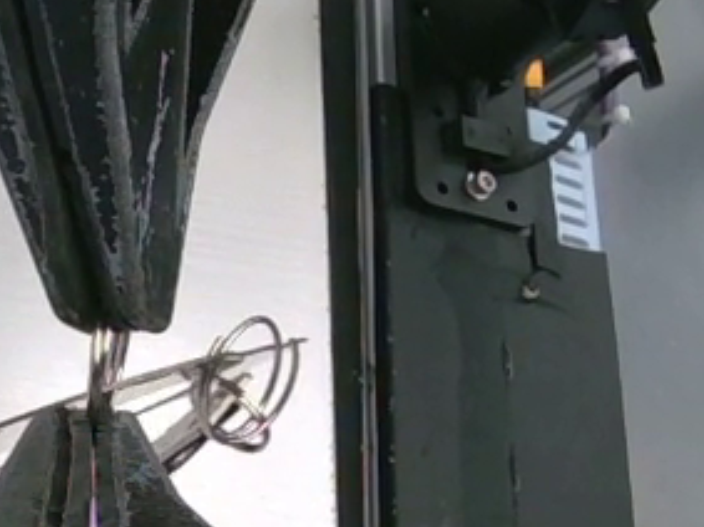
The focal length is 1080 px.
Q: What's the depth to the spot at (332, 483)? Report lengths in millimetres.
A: Around 440 mm
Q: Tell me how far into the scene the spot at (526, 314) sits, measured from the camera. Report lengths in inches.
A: Around 20.7 in
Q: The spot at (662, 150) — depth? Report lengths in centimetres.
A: Around 62.7 cm
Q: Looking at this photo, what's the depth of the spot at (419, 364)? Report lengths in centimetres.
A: Around 48.4 cm
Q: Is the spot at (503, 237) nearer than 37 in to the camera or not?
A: Yes
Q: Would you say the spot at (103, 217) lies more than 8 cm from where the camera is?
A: Yes
